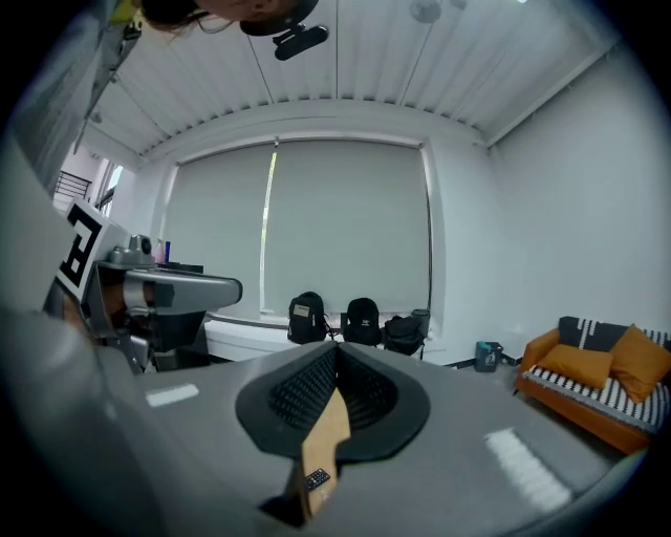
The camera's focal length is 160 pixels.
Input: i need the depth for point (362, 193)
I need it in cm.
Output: 155.5 centimetres
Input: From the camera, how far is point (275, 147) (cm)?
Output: 154.0 centimetres
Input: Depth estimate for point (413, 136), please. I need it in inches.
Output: 56.7 inches
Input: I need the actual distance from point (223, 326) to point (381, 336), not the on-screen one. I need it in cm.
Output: 163.8 centimetres
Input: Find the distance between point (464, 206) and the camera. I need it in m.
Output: 1.346 metres
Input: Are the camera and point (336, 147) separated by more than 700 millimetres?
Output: Yes
